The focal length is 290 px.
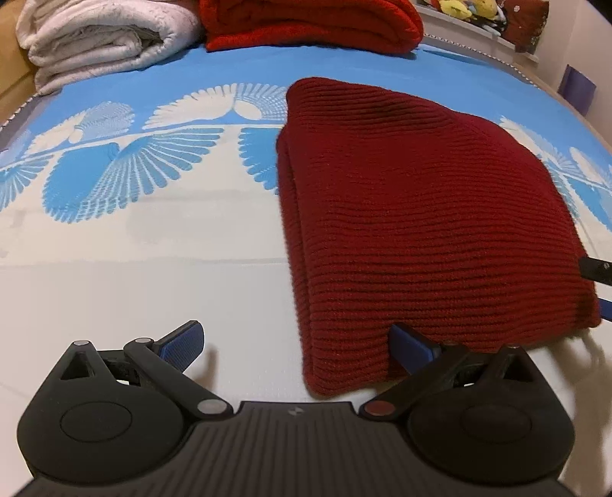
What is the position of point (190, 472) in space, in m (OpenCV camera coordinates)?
(-0.020, 0.040, 0.038)

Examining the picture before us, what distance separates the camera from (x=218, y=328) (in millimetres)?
191

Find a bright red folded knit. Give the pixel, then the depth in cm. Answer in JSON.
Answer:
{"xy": [310, 23], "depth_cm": 52.5}

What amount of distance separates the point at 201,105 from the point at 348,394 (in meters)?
0.418

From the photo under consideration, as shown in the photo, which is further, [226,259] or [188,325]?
[226,259]

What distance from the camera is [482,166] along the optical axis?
181 mm

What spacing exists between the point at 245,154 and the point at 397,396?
292 millimetres

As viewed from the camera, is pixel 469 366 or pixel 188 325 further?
pixel 188 325

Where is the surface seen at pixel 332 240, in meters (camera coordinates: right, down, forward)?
(0.019, -0.008, 0.161)

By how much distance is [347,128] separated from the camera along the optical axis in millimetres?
213

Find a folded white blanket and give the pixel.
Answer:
(100, 38)

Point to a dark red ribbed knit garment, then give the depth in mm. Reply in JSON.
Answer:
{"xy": [413, 213], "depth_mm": 164}

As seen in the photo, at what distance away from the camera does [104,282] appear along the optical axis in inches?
7.98

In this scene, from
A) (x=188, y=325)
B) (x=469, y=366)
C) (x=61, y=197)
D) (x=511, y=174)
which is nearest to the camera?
(x=469, y=366)

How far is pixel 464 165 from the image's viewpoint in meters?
0.181

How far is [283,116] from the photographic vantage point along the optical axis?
0.352 meters

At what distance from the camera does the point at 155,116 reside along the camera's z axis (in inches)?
14.04

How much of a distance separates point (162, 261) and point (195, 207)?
63 mm

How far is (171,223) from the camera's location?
24.2 centimetres

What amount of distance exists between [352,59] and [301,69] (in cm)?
16.3
